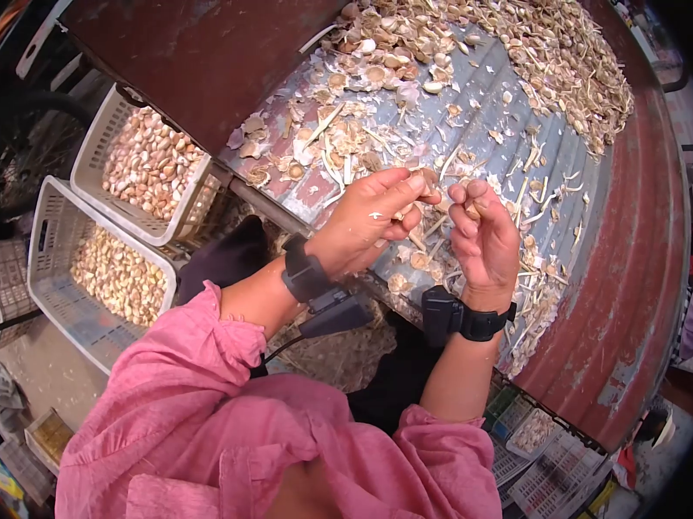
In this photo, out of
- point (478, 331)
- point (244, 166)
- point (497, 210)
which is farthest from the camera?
point (244, 166)

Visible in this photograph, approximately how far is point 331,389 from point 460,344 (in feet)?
0.784

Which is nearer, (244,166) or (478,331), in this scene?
(478,331)

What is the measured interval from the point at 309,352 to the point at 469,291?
44.2 cm

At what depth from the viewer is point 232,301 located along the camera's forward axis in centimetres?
23.0

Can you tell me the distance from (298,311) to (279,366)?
0.419 meters

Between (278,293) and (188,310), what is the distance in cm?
9.5

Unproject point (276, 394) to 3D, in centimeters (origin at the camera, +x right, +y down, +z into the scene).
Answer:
(-10.1, 20.2, 35.0)

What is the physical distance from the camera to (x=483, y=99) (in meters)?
0.343

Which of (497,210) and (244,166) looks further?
(244,166)

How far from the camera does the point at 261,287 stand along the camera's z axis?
230 millimetres

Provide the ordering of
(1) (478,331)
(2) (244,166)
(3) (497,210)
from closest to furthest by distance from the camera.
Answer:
(3) (497,210) → (1) (478,331) → (2) (244,166)

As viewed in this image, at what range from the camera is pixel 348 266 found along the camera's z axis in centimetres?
23.8

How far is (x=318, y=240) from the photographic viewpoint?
0.758 ft

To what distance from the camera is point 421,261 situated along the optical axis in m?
0.323

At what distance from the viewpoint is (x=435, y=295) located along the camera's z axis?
0.274m

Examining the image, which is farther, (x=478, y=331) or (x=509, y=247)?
(x=478, y=331)

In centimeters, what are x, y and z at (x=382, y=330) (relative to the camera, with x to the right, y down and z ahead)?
(9.5, 18.4, 67.7)

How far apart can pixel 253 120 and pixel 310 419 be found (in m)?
0.348

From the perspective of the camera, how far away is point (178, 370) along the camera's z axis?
18.2 cm

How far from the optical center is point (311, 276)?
22.6 centimetres

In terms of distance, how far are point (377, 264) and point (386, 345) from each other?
498 millimetres

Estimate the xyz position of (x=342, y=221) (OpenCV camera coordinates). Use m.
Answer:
(-0.003, -0.032, 0.222)
